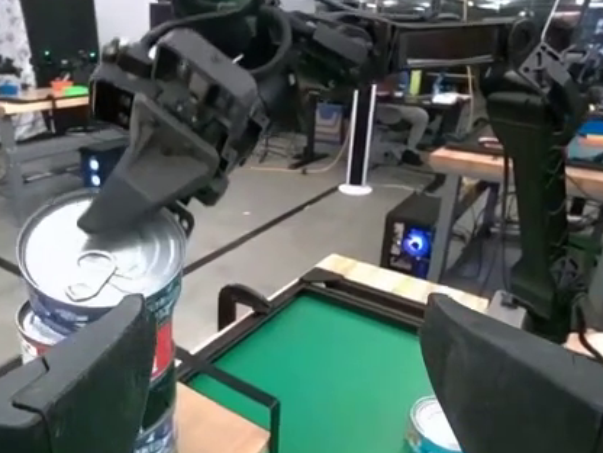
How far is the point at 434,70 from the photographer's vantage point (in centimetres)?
42.5

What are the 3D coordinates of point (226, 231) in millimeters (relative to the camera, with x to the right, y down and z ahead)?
(-553, 38, 3396)

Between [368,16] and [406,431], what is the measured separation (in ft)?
1.463

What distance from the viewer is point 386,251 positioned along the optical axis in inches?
101.34

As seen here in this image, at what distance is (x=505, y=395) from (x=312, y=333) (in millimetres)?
678

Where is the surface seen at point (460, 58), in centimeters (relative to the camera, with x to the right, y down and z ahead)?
(13.8, -14.8, 43.7)

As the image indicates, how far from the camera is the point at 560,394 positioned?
68 mm

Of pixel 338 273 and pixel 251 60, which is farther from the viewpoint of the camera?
pixel 338 273

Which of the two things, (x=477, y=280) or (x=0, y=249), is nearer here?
(x=477, y=280)

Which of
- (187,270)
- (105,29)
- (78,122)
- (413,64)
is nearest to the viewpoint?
(413,64)

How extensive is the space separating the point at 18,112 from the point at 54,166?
2.154ft

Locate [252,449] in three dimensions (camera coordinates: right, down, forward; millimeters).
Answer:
(-36, 162, 335)

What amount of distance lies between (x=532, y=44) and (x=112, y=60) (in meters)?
0.386

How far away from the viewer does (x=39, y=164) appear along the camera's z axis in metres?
3.388

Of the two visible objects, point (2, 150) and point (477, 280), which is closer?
point (477, 280)

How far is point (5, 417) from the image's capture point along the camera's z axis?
51mm

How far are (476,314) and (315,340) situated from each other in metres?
0.649

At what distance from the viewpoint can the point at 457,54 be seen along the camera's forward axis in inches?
17.10

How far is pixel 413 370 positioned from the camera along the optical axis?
0.676m

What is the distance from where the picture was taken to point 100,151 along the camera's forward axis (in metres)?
3.263

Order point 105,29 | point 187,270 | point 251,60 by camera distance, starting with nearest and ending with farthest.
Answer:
point 251,60 < point 187,270 < point 105,29

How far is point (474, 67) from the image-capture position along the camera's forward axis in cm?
48.3

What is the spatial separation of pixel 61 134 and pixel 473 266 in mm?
2858
